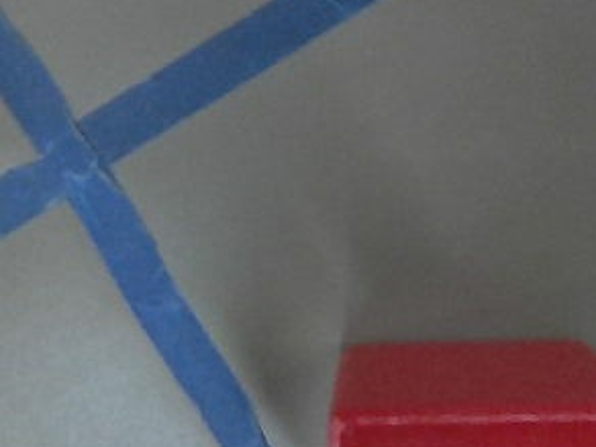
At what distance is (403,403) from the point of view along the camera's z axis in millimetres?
142

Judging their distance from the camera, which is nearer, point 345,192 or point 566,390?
point 566,390

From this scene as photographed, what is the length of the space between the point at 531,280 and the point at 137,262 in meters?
0.076

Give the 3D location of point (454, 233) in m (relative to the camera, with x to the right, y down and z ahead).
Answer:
(0.030, 0.002, 0.181)

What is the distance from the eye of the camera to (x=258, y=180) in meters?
0.184

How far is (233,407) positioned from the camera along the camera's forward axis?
0.188 meters

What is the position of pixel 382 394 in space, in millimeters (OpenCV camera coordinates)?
(13, 27, 147)

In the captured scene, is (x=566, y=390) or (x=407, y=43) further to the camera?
(x=407, y=43)

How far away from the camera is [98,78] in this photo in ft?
0.606

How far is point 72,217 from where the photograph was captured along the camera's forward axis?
18.8cm

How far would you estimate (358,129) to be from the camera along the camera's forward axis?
0.594 feet

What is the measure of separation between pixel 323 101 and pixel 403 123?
1.5 cm

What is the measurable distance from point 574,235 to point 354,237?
43mm

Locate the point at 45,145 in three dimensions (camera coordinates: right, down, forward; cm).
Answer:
(-4.6, -1.4, 18.7)

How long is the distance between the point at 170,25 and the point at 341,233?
4.9cm

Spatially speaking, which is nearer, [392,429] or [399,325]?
[392,429]

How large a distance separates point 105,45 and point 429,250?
71 millimetres

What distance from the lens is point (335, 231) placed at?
0.601 ft

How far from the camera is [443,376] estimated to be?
0.513 feet

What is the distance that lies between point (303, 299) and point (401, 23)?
0.180ft

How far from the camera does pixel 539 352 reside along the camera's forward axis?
172mm
